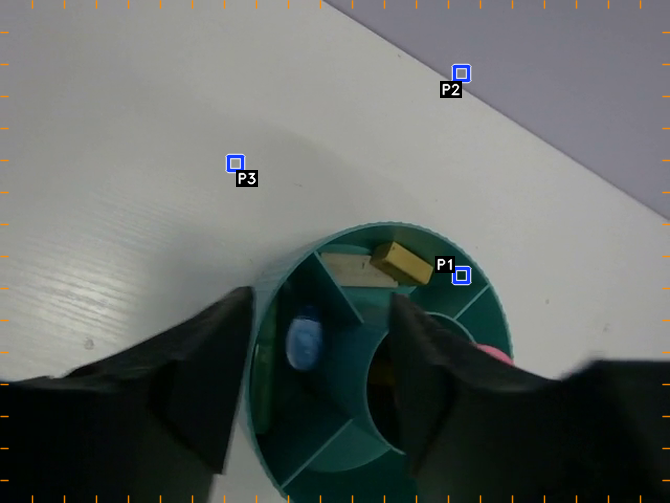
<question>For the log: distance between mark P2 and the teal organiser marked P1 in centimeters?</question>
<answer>roughly 19.7 centimeters</answer>
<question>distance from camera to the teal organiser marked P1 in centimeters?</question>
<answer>roughly 23.7 centimeters</answer>
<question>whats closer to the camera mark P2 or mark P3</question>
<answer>mark P3</answer>
